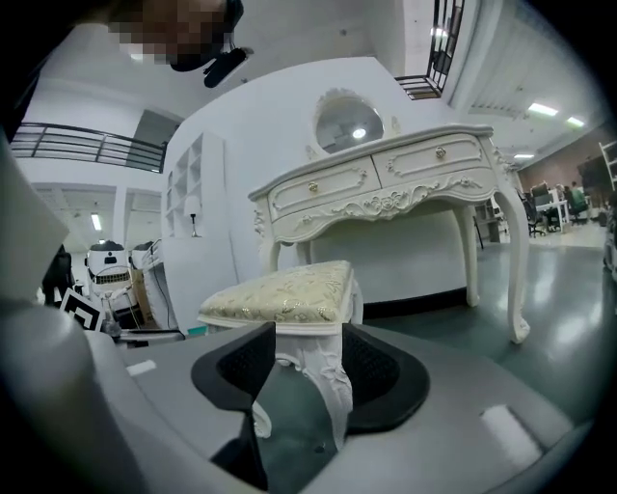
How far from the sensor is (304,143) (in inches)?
34.71

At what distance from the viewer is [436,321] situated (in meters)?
0.551

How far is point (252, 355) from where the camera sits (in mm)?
67

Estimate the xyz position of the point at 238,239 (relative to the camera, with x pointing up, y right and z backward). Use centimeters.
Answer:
(10.8, -60.8, -117.3)

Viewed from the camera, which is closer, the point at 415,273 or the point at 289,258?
the point at 415,273

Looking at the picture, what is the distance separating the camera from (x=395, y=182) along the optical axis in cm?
36.7

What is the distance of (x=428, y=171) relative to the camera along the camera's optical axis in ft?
1.040

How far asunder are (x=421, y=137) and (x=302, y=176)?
1.306 ft

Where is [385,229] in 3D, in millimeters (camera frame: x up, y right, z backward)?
(126, 408, -733)

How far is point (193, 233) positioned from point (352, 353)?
1383 millimetres

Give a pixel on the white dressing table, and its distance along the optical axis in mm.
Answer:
[386, 183], 379 mm

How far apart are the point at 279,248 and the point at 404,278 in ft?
2.211

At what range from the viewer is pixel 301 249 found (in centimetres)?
83.4

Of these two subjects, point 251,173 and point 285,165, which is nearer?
point 285,165

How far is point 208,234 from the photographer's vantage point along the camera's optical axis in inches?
40.45

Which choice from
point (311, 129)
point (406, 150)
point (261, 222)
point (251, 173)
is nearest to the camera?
point (406, 150)

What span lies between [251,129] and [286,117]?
0.390 m

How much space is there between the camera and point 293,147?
91.5 cm
